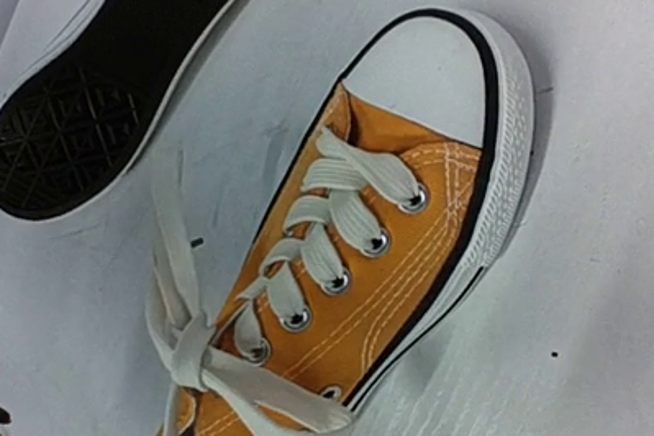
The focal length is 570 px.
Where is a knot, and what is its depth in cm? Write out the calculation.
Location: (194, 338)
Opposite edges: (185, 387), (195, 315)
Size in pixels = sqrt((195 - 185)^2 + (387 - 315)^2) = 73 px
Actual size ≈ 2.3 cm
Distance from the camera = focal length * actual size / size in pixels = 570 * 2.3 / 73 = 18.0 cm
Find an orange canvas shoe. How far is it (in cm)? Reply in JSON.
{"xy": [387, 220], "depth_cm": 16.8}
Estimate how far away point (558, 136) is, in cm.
18.3
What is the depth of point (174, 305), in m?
0.183
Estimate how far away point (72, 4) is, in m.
0.438
